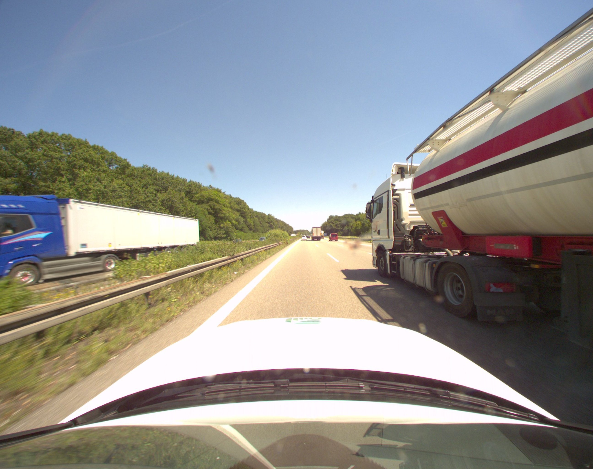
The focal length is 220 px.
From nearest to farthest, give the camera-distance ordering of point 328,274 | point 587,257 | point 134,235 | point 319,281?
point 587,257 → point 319,281 → point 328,274 → point 134,235

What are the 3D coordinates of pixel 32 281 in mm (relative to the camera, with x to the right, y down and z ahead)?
(-3735, 662, 3095)

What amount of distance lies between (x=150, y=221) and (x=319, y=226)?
166 ft

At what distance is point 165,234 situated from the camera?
1861 cm

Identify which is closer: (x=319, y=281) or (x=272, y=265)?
(x=319, y=281)

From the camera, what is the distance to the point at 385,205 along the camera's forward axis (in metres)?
7.66

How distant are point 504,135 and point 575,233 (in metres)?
1.47

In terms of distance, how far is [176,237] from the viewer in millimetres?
20287

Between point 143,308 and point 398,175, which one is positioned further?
point 398,175

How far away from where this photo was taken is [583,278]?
2.78m

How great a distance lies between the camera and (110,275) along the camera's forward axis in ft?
18.2

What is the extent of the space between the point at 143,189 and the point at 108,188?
34.8 ft

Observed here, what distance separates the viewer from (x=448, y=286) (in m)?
4.43

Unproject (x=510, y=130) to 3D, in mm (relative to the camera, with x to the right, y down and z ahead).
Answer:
(2815, -1348, 2969)

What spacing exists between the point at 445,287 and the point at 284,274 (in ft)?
17.7

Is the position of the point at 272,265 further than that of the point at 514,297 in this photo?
Yes

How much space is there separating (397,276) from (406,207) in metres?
2.05

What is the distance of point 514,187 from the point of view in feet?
9.77

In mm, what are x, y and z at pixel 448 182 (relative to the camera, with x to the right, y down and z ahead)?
(2820, -953, 4226)

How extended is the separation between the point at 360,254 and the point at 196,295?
13.2 meters

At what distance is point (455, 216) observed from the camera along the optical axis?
4376 millimetres

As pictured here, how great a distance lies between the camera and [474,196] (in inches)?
147

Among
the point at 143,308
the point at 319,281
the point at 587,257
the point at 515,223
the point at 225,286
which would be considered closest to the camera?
the point at 587,257
